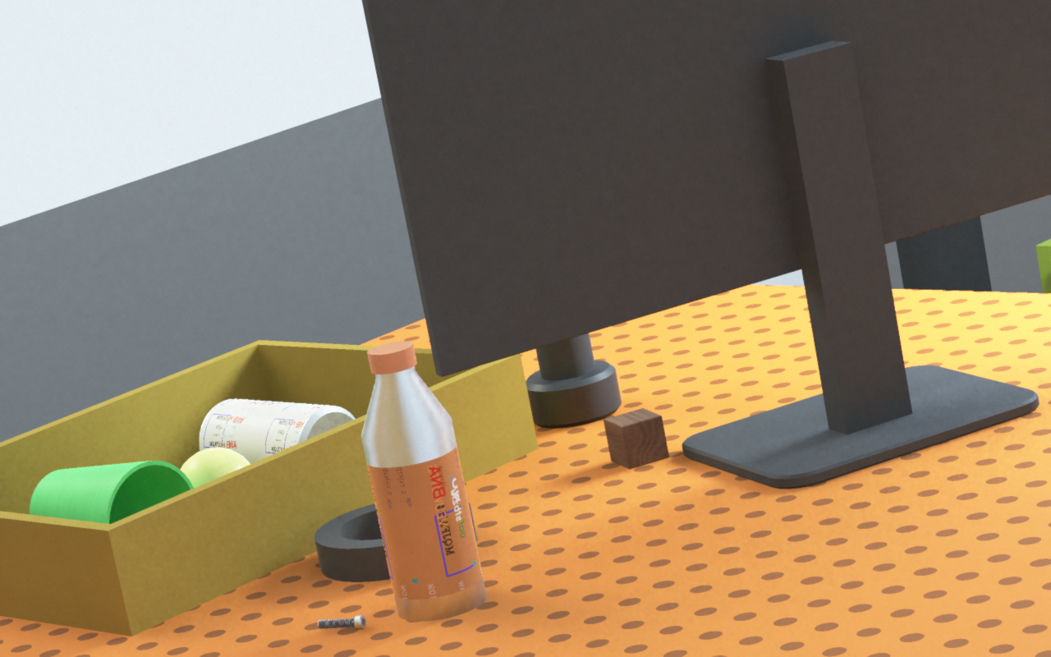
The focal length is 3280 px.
What's your best estimate of how long the bottle is? Reply in plain English.
The maximum extent of the bottle is roughly 0.18 meters.
What's the depth to the cube? Reply in plain English.
The distance between the camera and the cube comes out to 2.36 meters.
Measure the width of the bottle from the image. Reply in plain English.
The span of the bottle from edge to edge is 0.06 meters.
teleop here, will the cube fit between the pads at 0.1 meters open? (Y/N)
Y
